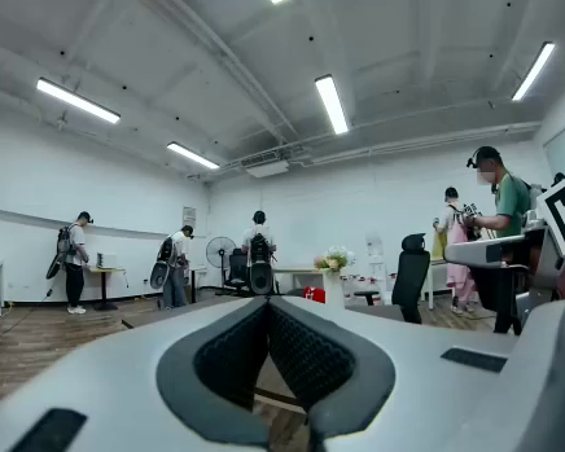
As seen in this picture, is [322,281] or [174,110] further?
[322,281]

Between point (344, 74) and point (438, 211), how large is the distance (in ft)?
9.234

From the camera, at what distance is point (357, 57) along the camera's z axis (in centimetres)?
215.9

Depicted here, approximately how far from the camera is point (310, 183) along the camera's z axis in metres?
4.187

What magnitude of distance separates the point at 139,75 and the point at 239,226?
12.258ft

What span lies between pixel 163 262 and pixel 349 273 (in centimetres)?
321.1

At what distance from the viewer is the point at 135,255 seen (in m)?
3.310

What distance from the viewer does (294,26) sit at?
1650mm

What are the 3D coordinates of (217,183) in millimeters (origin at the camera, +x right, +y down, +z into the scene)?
(-1876, -1216, 5316)

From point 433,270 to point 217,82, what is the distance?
459.7 cm

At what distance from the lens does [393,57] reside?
2.121m

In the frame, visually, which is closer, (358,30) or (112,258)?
(358,30)

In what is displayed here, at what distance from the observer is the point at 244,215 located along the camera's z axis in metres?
4.774

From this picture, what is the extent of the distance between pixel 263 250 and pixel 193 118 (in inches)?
102.99

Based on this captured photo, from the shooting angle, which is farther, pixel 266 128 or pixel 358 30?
pixel 266 128

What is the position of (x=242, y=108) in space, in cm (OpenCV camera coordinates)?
(-64.6, -199.3, 289.8)

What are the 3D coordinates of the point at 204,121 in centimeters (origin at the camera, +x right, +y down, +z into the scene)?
(-140.9, -189.6, 305.5)

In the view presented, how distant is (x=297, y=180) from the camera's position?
14.189 ft

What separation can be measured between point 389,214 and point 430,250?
0.964 metres

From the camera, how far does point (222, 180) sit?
5.256 meters

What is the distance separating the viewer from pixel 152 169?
3.639 m
